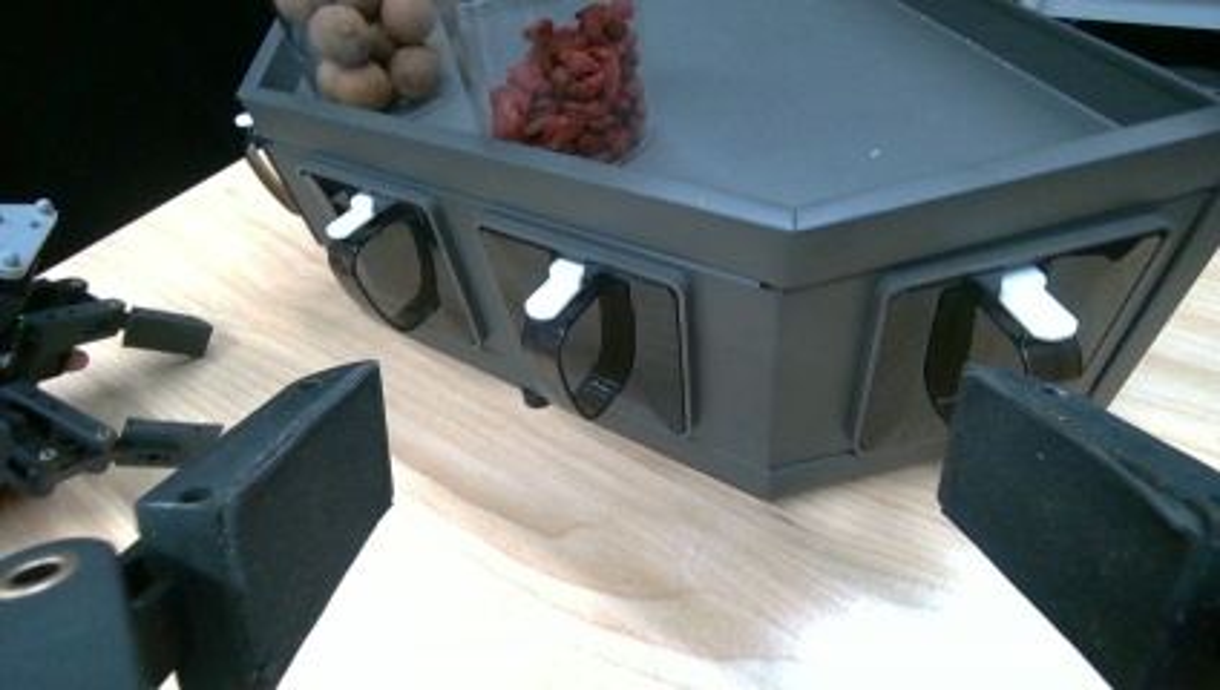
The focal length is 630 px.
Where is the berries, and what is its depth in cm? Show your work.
Pixel: (568, 79)
Edge pixels: (493, 91), (639, 79)
Apparent size = √((639 − 493)² + (91 − 79)²) = 146 px
Real size ≈ 4.9 cm
Distance from the camera = focal length × real size / apparent size = 630 × 4.9 / 146 = 21.1 cm
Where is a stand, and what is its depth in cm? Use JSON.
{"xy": [804, 271], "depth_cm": 16.3}
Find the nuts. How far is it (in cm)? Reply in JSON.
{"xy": [358, 50], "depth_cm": 25.2}
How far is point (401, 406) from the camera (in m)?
0.321
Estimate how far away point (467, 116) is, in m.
0.267
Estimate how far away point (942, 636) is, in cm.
21.3
